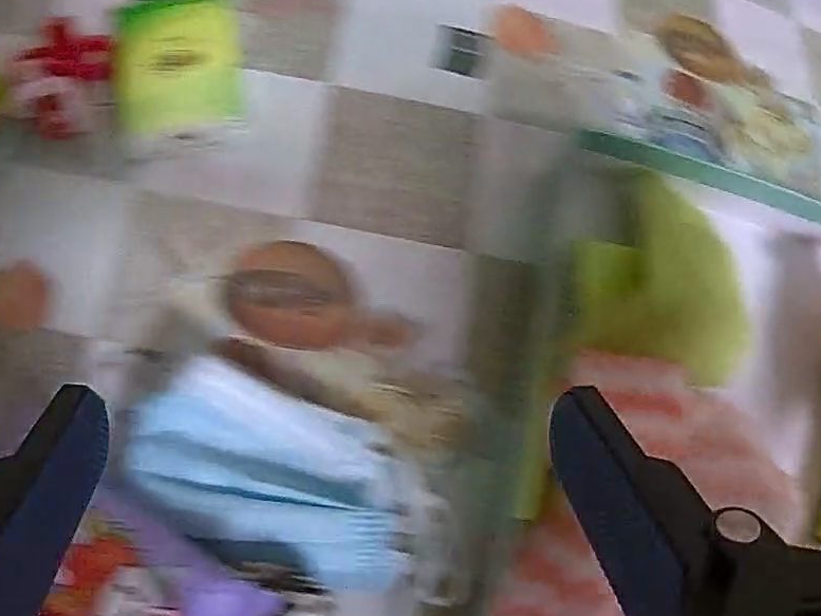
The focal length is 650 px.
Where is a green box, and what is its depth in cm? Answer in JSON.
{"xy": [182, 64], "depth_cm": 24.1}
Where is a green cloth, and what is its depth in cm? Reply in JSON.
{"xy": [676, 287], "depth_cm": 19.5}
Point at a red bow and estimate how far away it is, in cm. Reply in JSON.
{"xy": [61, 63], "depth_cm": 24.3}
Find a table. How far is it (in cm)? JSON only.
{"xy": [399, 172], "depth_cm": 25.7}
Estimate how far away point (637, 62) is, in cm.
28.4
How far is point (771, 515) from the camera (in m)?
0.16
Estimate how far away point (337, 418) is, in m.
0.20
